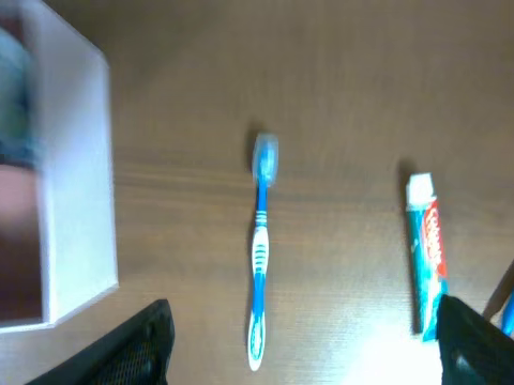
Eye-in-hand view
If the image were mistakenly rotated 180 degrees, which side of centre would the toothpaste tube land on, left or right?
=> left
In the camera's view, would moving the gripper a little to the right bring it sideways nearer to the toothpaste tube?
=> yes
